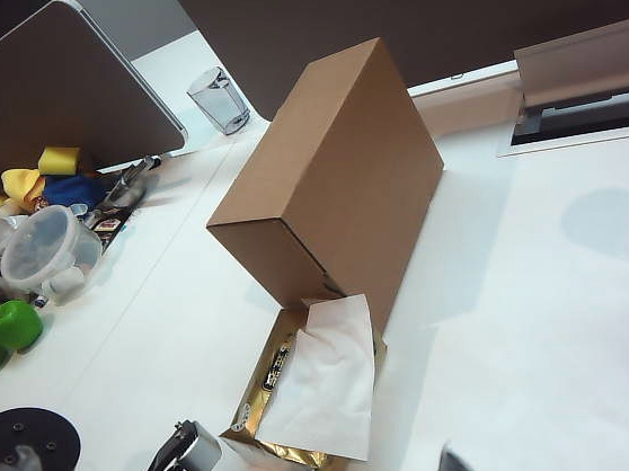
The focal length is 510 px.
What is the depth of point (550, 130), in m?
0.55
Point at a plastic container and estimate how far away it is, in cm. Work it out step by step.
Pixel: (52, 251)
Edges: (19, 288), (81, 224)
Apparent span = √((81 − 19)² + (288 − 224)²) = 89 px
Physical span ≈ 15.3 cm
Distance from the camera = focal length × physical span / apparent span = 510 × 15.3 / 89 = 87.7 cm
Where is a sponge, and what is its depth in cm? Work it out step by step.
Pixel: (60, 161)
Edges: (40, 159), (78, 162)
Apparent span = √((78 − 40)² + (162 − 159)²) = 38 px
Physical span ≈ 8.1 cm
Distance from the camera = focal length × physical span / apparent span = 510 × 8.1 / 38 = 108.7 cm
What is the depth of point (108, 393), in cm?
65.9
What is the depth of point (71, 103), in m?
1.01
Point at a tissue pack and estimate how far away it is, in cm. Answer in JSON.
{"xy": [322, 469], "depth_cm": 38.5}
